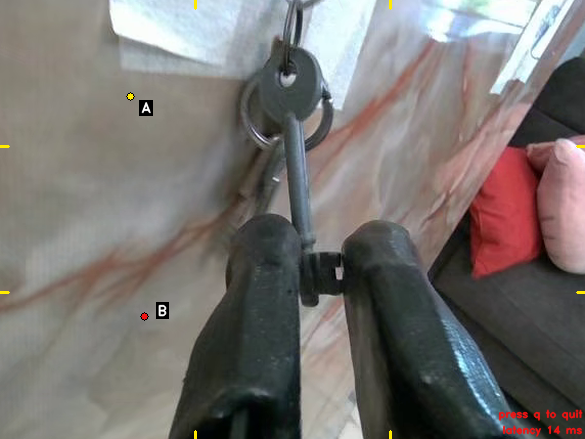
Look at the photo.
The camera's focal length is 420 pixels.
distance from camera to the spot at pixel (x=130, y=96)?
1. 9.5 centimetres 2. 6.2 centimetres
1
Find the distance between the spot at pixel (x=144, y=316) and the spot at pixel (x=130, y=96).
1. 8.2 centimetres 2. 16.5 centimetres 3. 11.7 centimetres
1
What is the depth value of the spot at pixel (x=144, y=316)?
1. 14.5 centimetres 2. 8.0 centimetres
1
